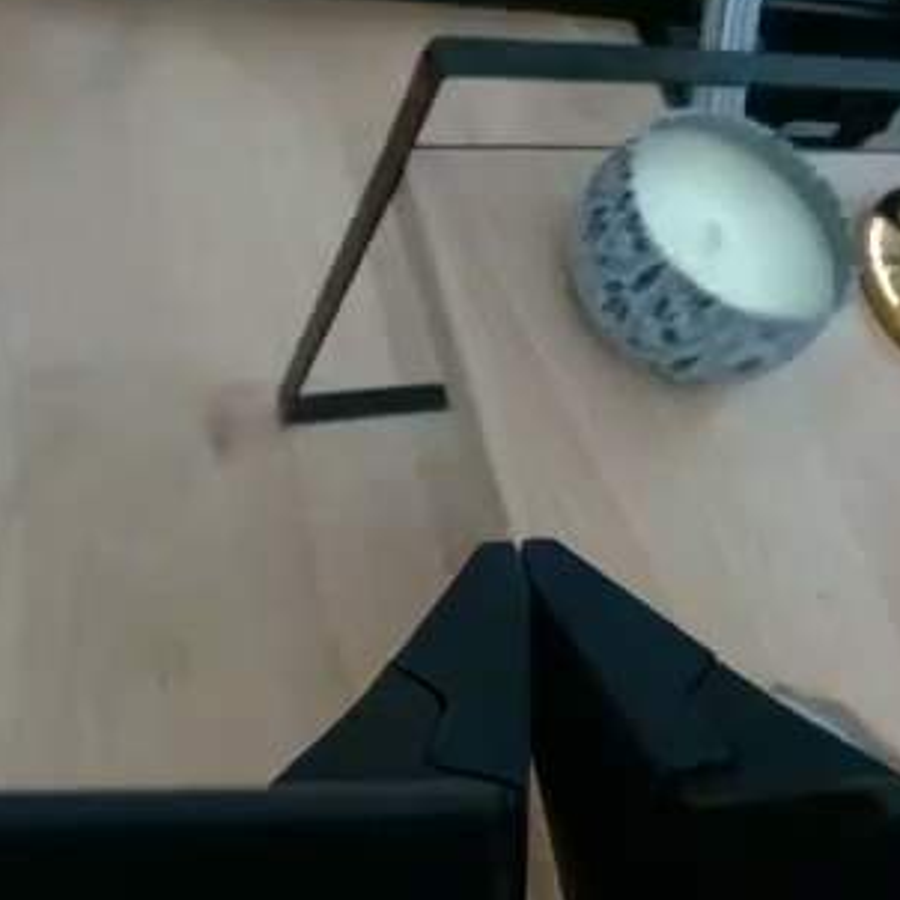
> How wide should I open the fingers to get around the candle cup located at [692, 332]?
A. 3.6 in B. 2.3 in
B
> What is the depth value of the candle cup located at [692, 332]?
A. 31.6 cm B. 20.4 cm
B
